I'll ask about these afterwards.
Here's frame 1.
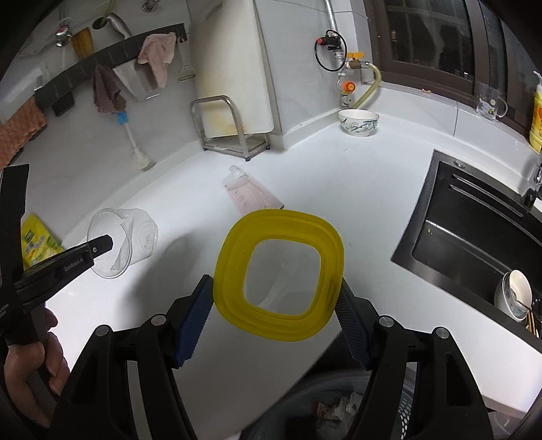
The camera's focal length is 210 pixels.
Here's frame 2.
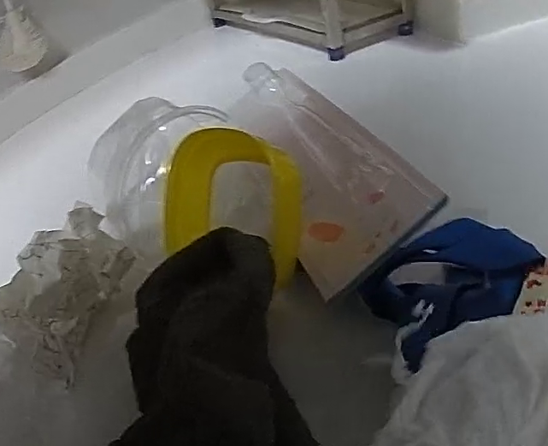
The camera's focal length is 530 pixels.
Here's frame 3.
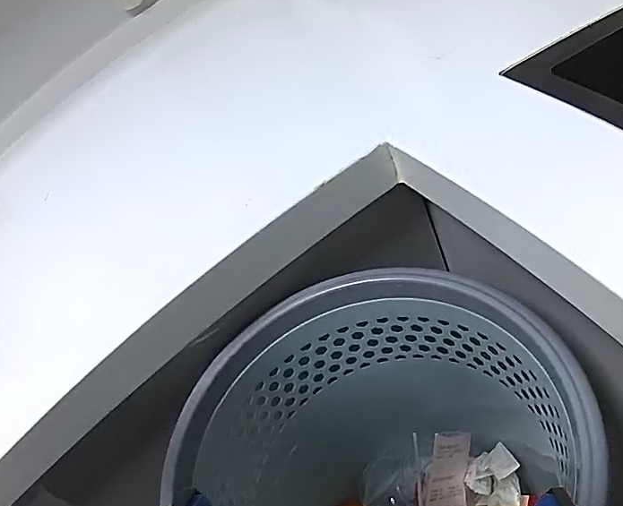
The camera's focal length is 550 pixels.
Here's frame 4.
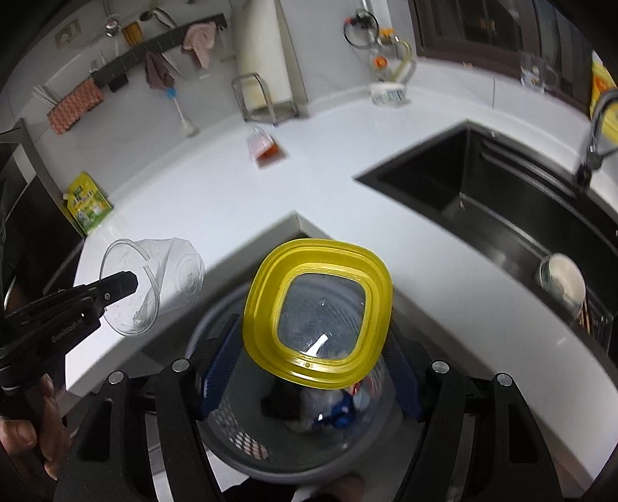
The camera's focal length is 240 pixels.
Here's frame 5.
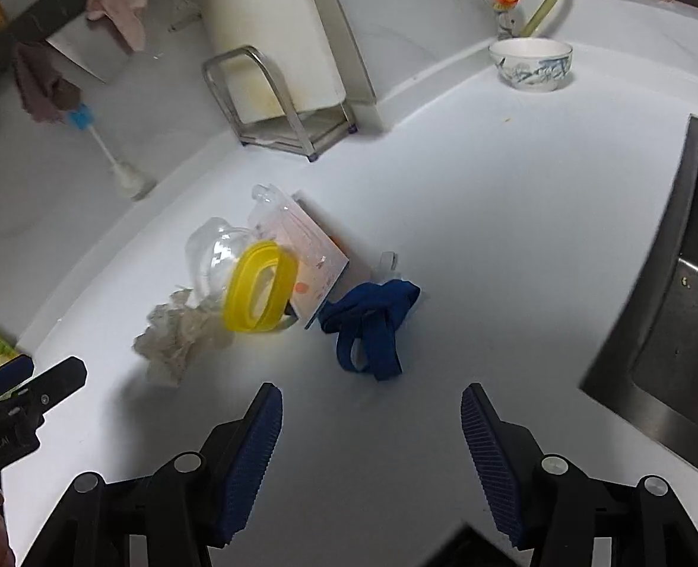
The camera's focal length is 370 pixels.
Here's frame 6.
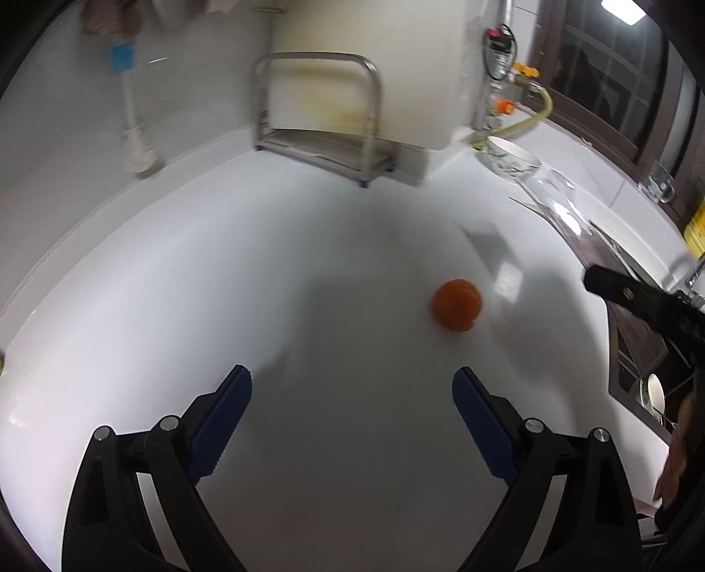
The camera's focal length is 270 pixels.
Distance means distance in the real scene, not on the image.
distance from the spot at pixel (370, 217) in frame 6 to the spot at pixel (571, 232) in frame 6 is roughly 200 mm
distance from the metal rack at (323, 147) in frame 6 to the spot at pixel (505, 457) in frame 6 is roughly 388 mm
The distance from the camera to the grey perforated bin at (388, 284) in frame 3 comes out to 350 mm.
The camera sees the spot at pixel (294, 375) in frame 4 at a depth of 102 mm.
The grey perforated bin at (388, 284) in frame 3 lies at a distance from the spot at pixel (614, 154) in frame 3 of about 162 mm.
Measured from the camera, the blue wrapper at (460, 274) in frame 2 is 162 mm away.
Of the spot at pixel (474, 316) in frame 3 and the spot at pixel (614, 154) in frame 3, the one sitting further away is the spot at pixel (474, 316) in frame 3.
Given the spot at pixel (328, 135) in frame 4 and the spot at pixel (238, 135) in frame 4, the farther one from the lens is the spot at pixel (238, 135) in frame 4.
